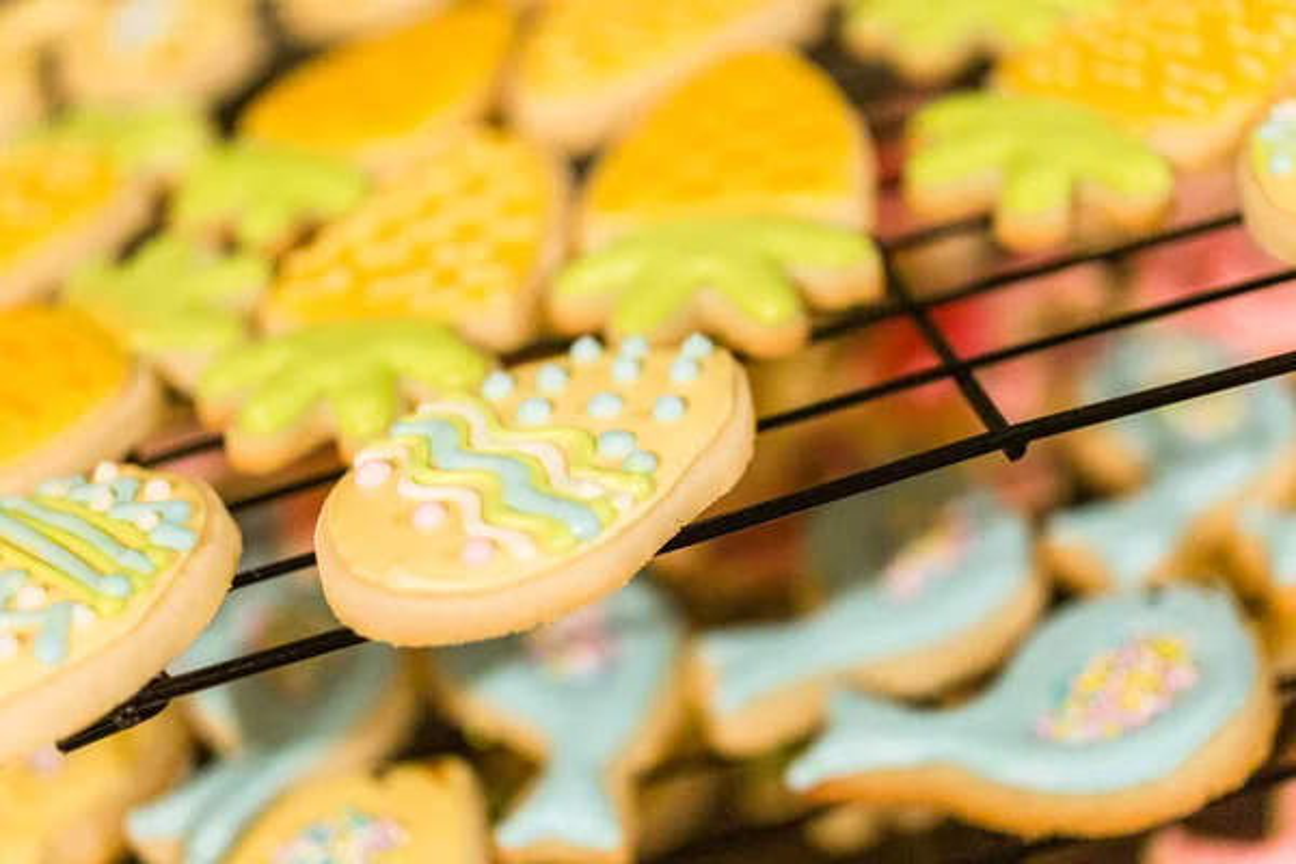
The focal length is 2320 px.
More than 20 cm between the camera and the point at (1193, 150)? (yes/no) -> yes
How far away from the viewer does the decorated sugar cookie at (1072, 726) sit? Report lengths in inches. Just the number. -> 15.6
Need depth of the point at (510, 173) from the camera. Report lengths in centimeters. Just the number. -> 42.6
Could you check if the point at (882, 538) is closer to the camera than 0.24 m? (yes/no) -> no
